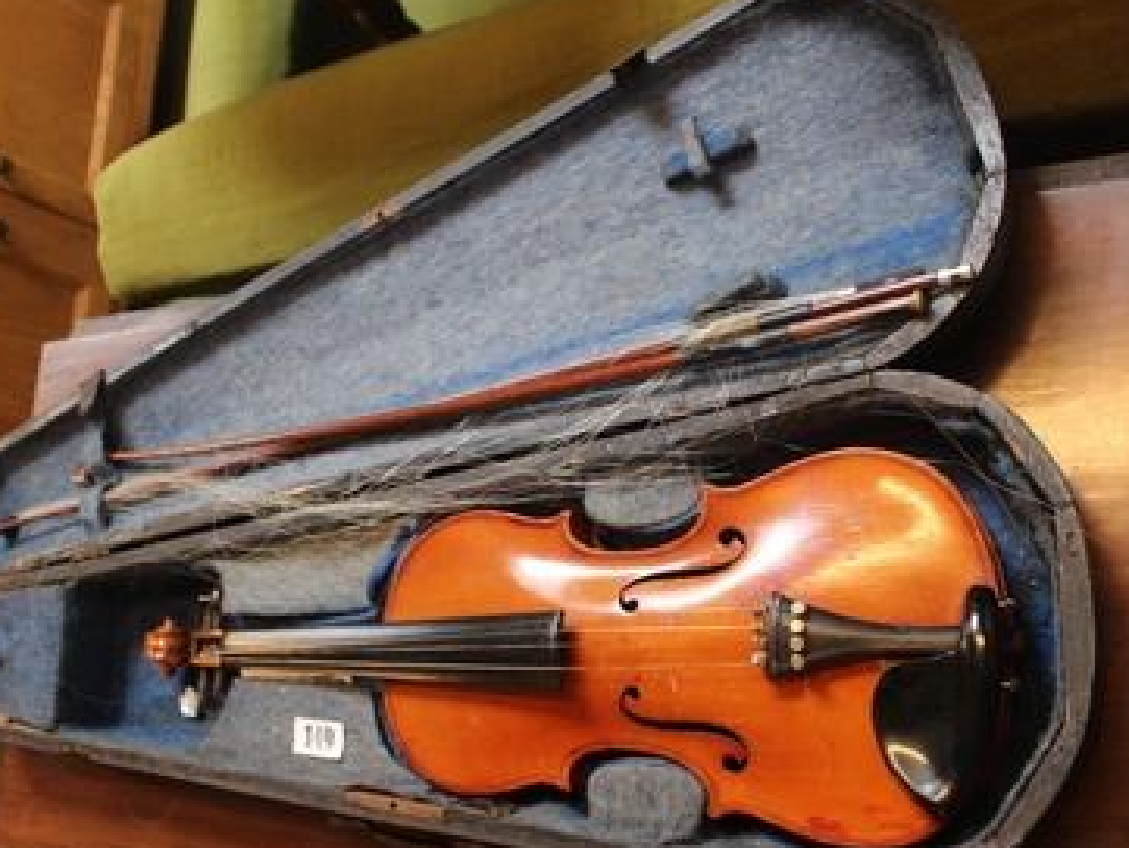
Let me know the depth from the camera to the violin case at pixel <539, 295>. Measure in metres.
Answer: 1.284
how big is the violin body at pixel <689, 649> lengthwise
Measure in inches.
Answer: 22.1
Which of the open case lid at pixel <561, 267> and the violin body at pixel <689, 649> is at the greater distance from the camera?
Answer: open case lid
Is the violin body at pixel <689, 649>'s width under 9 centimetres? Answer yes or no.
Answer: no
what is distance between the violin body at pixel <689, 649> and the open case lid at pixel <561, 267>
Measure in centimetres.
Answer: 33.3
